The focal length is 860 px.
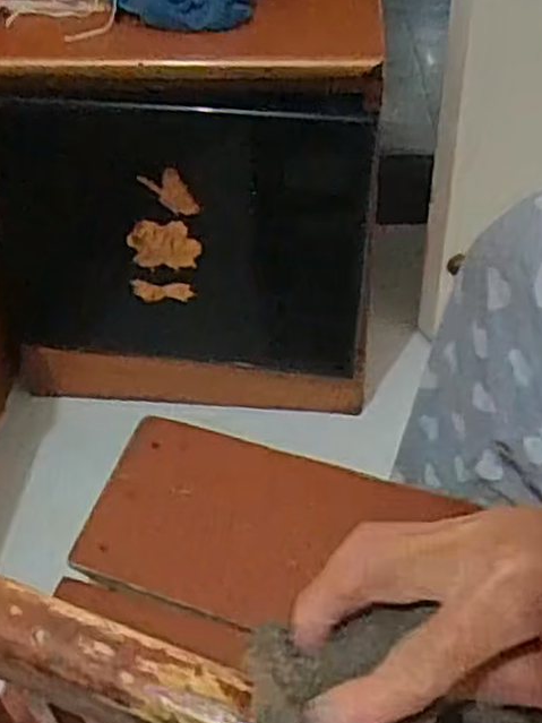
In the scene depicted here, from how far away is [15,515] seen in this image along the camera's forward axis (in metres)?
1.136

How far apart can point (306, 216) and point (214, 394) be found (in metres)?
0.279

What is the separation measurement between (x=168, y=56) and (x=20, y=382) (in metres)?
0.474

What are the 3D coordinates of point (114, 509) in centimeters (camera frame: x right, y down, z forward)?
(-11.7, 11.0, 65.2)

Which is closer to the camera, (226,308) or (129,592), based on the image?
(129,592)

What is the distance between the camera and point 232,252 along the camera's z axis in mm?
934

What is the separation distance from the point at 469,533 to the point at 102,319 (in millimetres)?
763

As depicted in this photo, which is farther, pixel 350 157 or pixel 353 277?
pixel 353 277

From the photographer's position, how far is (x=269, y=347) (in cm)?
102.8

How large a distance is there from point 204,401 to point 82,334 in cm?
17.8

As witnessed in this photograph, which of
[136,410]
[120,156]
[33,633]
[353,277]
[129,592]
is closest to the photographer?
[33,633]

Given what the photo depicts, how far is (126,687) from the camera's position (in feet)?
0.998

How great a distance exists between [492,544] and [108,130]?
67.5cm

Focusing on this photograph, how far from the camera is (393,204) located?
4.678 feet

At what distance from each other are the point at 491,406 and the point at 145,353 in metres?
0.537

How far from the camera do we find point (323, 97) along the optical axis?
814 mm

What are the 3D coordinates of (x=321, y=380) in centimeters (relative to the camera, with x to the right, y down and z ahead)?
(6.0, 2.1, 105.2)

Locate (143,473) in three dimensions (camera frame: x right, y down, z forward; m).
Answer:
(-0.100, 0.086, 0.677)

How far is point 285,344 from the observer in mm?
1024

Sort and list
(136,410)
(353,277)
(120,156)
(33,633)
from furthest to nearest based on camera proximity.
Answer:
(136,410)
(353,277)
(120,156)
(33,633)

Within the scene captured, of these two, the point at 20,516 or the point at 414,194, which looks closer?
the point at 20,516

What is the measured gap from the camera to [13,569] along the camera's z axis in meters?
1.145

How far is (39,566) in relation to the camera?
115.6cm
